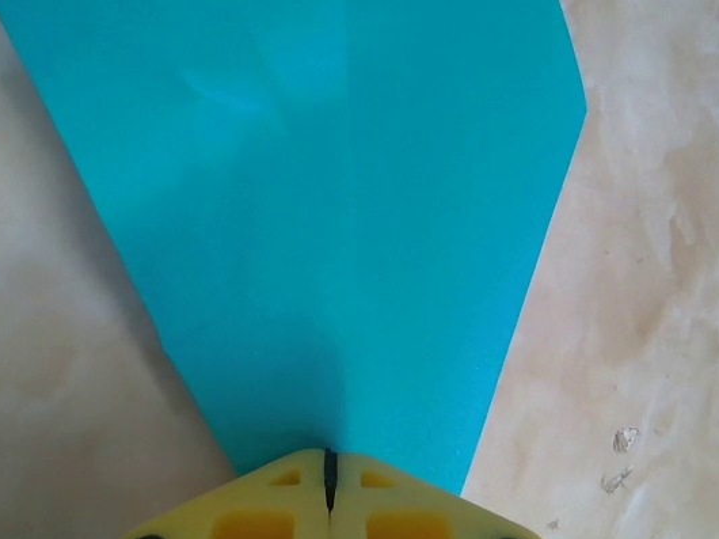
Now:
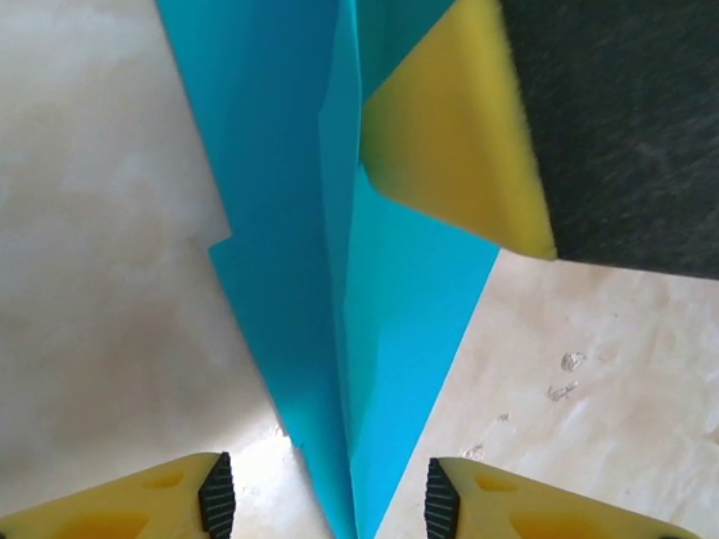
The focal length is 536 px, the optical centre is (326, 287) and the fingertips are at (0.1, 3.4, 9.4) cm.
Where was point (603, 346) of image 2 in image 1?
[657, 416]
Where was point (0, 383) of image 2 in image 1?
out of view
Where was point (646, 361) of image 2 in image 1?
[704, 427]
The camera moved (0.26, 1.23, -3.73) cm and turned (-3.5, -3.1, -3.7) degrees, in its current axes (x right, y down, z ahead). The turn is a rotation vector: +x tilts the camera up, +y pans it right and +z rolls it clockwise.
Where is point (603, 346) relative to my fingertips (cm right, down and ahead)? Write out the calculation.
Match in image 1: (657, 416)
Lens distortion: small
Without the rotation = (657, 416) rotated by (3.5, 3.1, 3.7) degrees = (685, 408)
Shift in x = 685 - 603 = 82 px
Pixels from centre = 685 - 326 = 359 px
Depth = (focal length * move right - pixels from centre * move ahead) / shift = (536 * 0.26 - 359 * (-3.73)) / 82 = (139.36 - (-1339.07)) / 82 = 1478.43 / 82 = 18.0 cm
Right of the camera = (x - centre x) * depth / focal length = (603 - 326) * 18.0 / 536 = 9.3 cm
Down from the camera = (y - centre y) * depth / focal length = (346 - 287) * 18.0 / 536 = 2.0 cm
From the fingertips = (right, down, depth) - fingertips = (9.3, 2.0, 18.0) - (0.1, 3.4, 9.4) = (9.2, -1.4, 8.6) cm
Between the fingers? no
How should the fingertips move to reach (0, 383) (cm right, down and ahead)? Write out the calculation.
Match in image 1: out of view, so can't triangulate
Depth by eye ~ 10.7 cm
Right of the camera = (x - centre x) * depth / focal length = (0 - 326) * 10.7 / 536 = -6.5 cm
Down from the camera = (y - centre y) * depth / focal length = (383 - 287) * 10.7 / 536 = 1.9 cm
From the fingertips = (right, down, depth) - fingertips = (-6.5, 1.9, 10.7) - (0.1, 3.4, 9.4) = (-6.6, -1.5, 1.3) cm
Between the fingers? no
